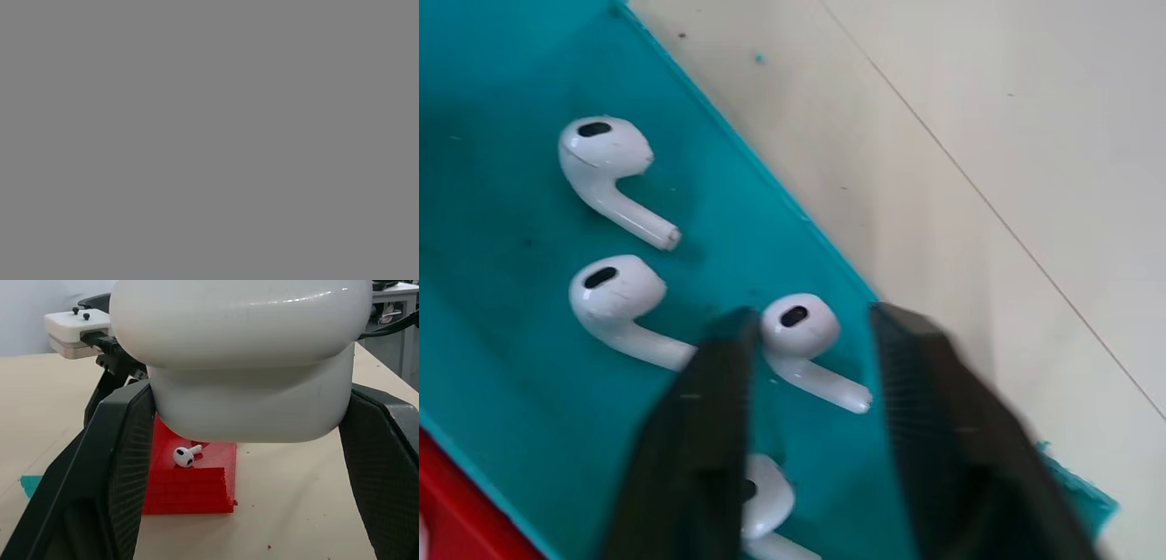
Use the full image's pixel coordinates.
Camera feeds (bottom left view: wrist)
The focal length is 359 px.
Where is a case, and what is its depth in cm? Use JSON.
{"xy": [238, 350], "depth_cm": 7.3}
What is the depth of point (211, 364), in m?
0.078
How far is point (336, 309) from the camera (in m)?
0.069
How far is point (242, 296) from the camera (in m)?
0.071
